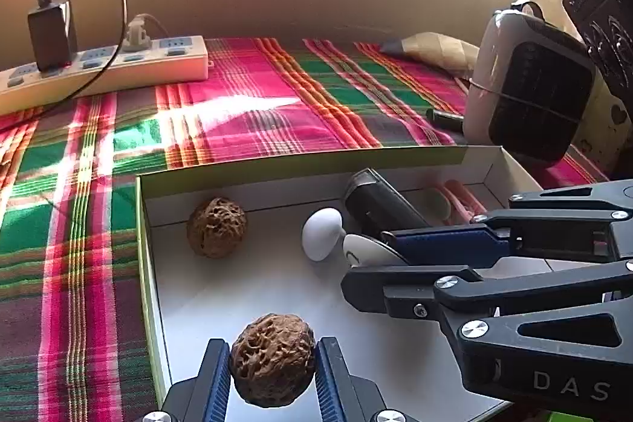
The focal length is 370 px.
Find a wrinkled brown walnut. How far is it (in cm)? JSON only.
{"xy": [272, 366], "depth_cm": 10.4}
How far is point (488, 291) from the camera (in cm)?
9.1
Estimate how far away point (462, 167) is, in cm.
22.4
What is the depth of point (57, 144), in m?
0.242
